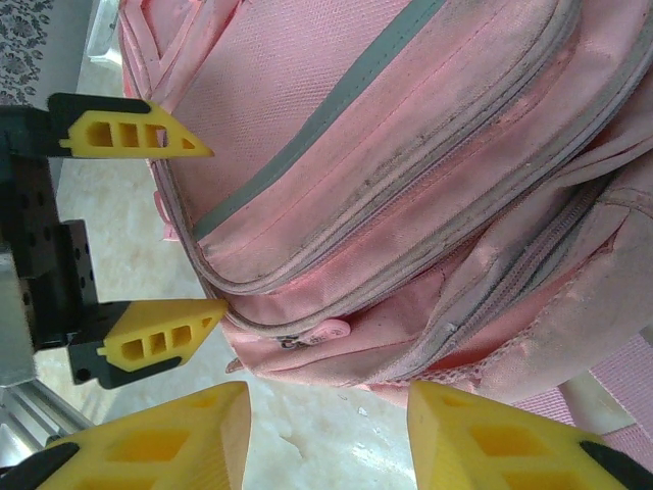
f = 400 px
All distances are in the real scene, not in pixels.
(1) Distance, point (218, 317) to point (227, 257)?
Solution: ~33 millimeters
(2) Need depth of point (166, 127) from the camera.
Solution: ~188 millimeters
(3) What depth would a depth sensor at the camera report for point (568, 329)?
Solution: ~134 millimeters
(4) For my depth test, please say which of point (474, 243) and point (168, 120) is the farther object.
Solution: point (168, 120)
(5) What distance is point (227, 257) from the camera at?
Solution: ~215 millimeters
(6) Camera-wise, point (331, 288) or point (218, 317), which is closer?
Solution: point (331, 288)
